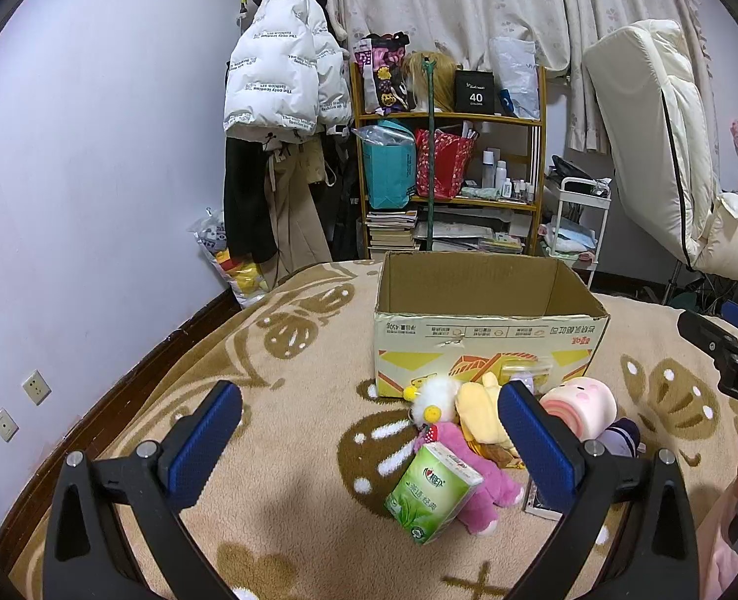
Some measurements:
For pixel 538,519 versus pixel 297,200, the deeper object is pixel 297,200.
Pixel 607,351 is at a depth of 345 mm.
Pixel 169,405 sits 330 mm from the camera.
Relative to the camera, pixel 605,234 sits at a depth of 1119 mm.
